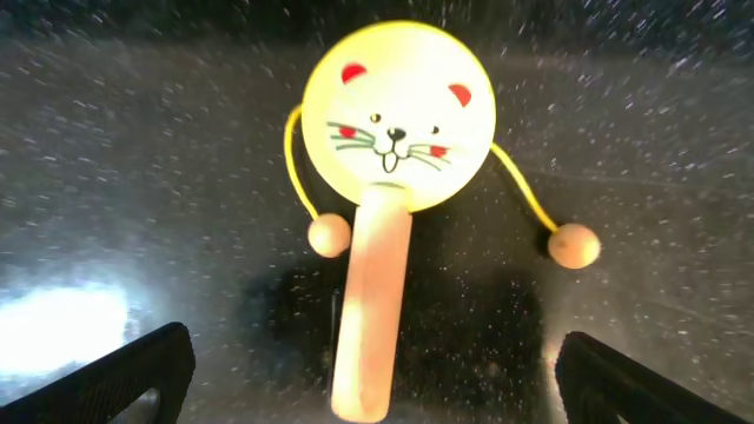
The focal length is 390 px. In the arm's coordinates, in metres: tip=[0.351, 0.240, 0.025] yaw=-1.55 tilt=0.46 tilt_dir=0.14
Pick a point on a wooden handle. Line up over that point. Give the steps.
Wooden handle: at (368, 293)
Where the gripper would land: (376, 334)
Gap right in the image ≈ -0.002 m
Gap up in the image ≈ 0.011 m
Image right, in the arm's axes = (cos(yaw), sin(yaw)) = (cos(-1.55), sin(-1.55)) = (0.021, -1.000)
Image up, in the arm's axes = (-sin(yaw), cos(yaw)) = (1.000, 0.021)
Move = gap right × image right + gap up × image up = -0.002 × (0.021, -1.000) + 0.011 × (1.000, 0.021) = (0.011, 0.002) m
Target = tip + move = (0.351, 0.240) + (0.011, 0.002) = (0.362, 0.242) m
Length of the move = √(0.011² + 0.002²) = 0.011 m
Lined up already (within 0.02 m)? 0.011 < 0.02, so yes
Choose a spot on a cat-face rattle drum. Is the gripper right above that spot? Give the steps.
Cat-face rattle drum: at (398, 127)
Where the gripper would land: (376, 334)
Gap right in the image ≈ 0.004 m
Gap up in the image ≈ 0.053 m
Image right, in the arm's axes = (cos(yaw), sin(yaw)) = (cos(-1.55), sin(-1.55)) = (0.021, -1.000)
Image up, in the arm's axes = (-sin(yaw), cos(yaw)) = (1.000, 0.021)
Move = gap right × image right + gap up × image up = 0.004 × (0.021, -1.000) + 0.053 × (1.000, 0.021) = (0.053, -0.003) m
Target = tip + move = (0.351, 0.240) + (0.053, -0.003) = (0.404, 0.237) m
Length of the move = √(0.053² + (-0.003)²) = 0.053 m
Lined up (within 0.02 m)? 0.053 ≥ 0.02, so no
